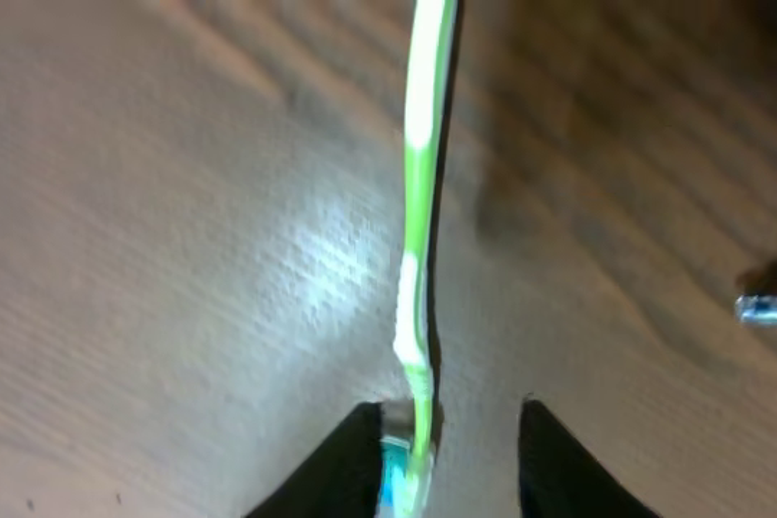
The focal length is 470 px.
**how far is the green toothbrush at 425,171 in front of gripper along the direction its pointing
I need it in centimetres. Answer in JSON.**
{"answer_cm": 6.1}

